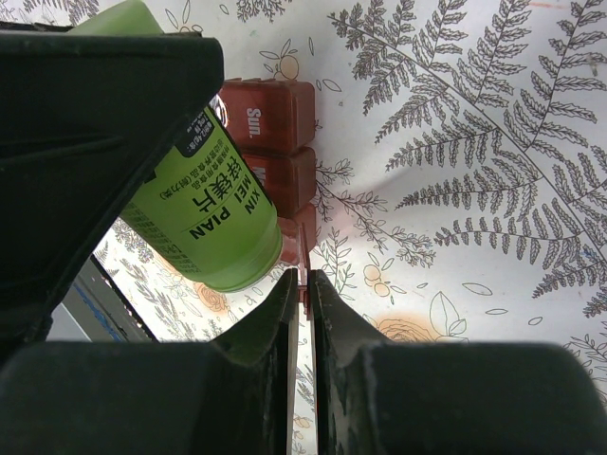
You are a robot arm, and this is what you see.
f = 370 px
how far is the green bottle at (203,212) away from the gripper tips
I need it in m. Reply in plain English. Straight-line range from the fingertips to the green bottle at (203,212): 0.048 meters.
